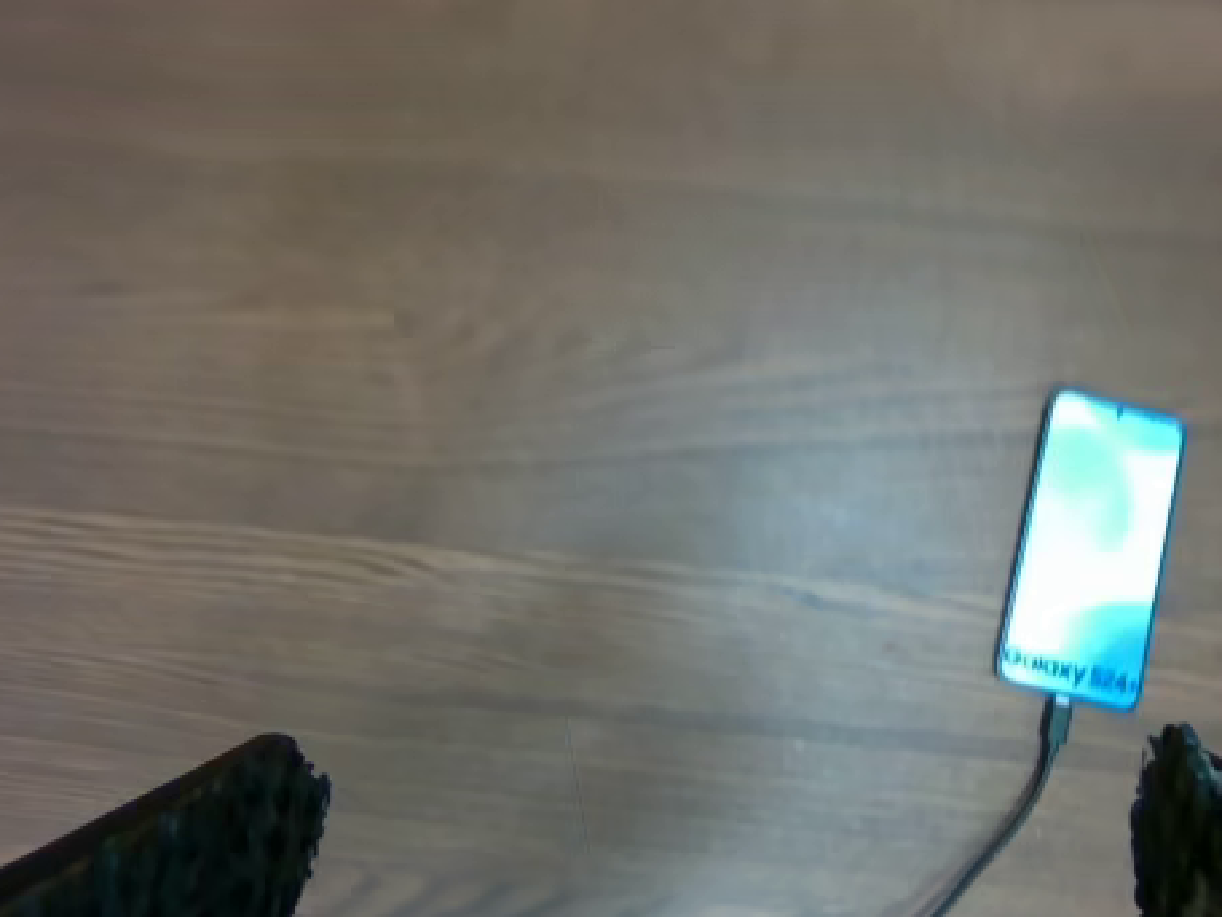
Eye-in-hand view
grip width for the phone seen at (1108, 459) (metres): 0.08
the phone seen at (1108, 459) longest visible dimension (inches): 6
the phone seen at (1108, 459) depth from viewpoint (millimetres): 464
